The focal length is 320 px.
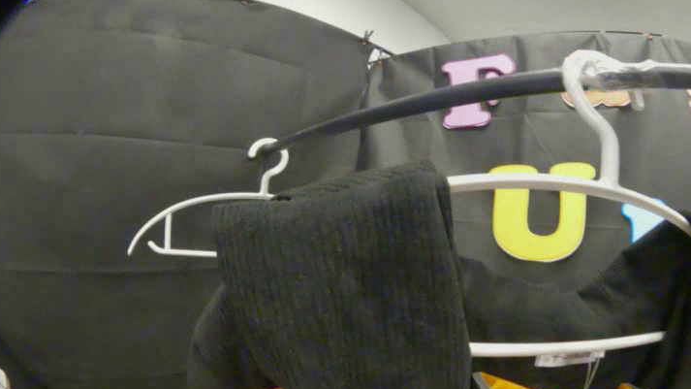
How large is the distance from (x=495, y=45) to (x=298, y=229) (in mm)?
1361

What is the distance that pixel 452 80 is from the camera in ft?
3.733

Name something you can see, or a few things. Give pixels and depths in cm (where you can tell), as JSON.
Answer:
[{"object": "bare white hanger", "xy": [185, 223]}, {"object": "dark rail", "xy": [447, 95], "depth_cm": 23.5}, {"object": "black knit garment", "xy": [350, 320], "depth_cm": 9.4}]

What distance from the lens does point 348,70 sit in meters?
1.359

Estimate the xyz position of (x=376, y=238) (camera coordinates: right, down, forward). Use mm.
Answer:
(10, 16, 96)

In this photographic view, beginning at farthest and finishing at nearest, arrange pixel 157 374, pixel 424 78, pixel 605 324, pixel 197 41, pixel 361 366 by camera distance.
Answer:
pixel 424 78, pixel 197 41, pixel 157 374, pixel 605 324, pixel 361 366

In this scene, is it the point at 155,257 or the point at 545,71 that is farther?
the point at 155,257

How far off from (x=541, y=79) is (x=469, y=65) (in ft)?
3.704

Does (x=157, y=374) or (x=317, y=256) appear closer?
(x=317, y=256)

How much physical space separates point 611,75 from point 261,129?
1058 mm

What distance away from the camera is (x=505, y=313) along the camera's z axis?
6.04 inches

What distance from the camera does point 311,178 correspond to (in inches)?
45.39

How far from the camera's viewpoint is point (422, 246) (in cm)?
9.4

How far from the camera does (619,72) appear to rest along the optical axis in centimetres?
11.8

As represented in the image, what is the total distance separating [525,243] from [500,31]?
2.819m

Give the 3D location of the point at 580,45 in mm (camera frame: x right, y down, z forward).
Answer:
(844, -696, 793)

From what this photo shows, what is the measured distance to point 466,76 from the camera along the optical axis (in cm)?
109.9

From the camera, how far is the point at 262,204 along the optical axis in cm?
10.9
